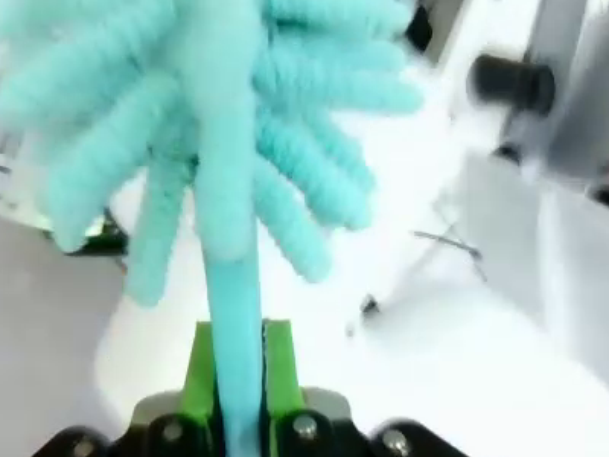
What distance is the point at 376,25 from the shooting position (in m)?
0.097

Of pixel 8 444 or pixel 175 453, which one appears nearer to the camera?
pixel 175 453

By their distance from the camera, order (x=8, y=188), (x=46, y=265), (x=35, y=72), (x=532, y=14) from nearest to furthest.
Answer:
(x=35, y=72) → (x=8, y=188) → (x=532, y=14) → (x=46, y=265)

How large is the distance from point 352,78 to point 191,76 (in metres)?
0.033

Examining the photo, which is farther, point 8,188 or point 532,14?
point 532,14

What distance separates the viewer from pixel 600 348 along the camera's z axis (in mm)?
435

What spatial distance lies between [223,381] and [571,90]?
954 millimetres

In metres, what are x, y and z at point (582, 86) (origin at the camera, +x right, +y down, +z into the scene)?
(0.492, -0.244, 0.866)

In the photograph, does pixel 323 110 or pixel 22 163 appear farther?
pixel 22 163

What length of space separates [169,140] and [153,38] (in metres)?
0.017

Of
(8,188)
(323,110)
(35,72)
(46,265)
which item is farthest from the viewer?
(46,265)

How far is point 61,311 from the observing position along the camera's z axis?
138.3cm

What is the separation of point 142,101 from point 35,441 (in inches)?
67.47

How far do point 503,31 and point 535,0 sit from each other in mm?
99

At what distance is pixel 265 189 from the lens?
0.342ft

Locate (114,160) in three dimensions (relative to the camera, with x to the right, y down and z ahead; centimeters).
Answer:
(-3.1, -1.1, 8.5)

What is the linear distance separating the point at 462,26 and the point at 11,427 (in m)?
1.537

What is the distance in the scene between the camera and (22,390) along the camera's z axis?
4.519 feet

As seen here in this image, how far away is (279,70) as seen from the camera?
0.308 ft

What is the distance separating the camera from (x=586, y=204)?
1.562 feet

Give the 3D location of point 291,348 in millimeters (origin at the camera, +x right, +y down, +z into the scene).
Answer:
(-3, 29, 132)

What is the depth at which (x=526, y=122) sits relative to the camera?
2.722 feet

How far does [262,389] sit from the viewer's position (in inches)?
4.79
